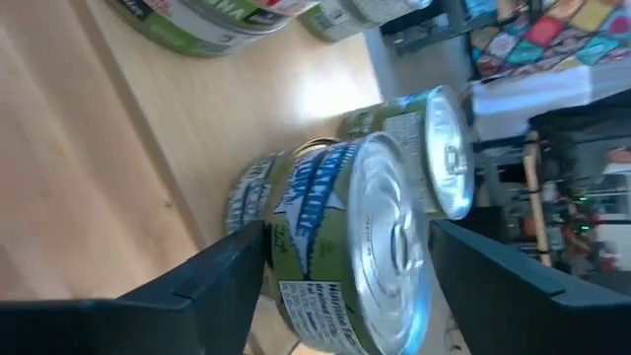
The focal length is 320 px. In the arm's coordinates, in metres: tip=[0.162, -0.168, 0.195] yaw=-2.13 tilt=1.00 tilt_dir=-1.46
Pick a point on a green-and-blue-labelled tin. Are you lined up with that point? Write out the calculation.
Green-and-blue-labelled tin: pixel (335, 246)
Going straight down, the gripper lands at: (122, 235)
Error right in the picture ≈ -0.010 m, after correcting for the viewing angle (in raw pixels, the point is right of the landing spot)
Error up in the picture ≈ -0.004 m
Picture right, in the arm's axes = (cos(yaw), sin(yaw)) = (cos(-2.13), sin(-2.13)) = (-0.531, -0.848)
Picture up, in the arm's axes = (-sin(yaw), cos(yaw)) = (0.848, -0.531)
Move = error right * picture right + error up * picture up = -0.010 * (-0.531, -0.848) + (-0.004) * (0.848, -0.531) = (0.002, 0.011) m
New position = tip + move = (0.162, -0.168) + (0.002, 0.011) = (0.164, -0.157) m
Distance to move = sqrt(0.002^2 + 0.011^2) = 0.011 m
Lined up (within 0.02 m)? 0.011 < 0.02, so yes
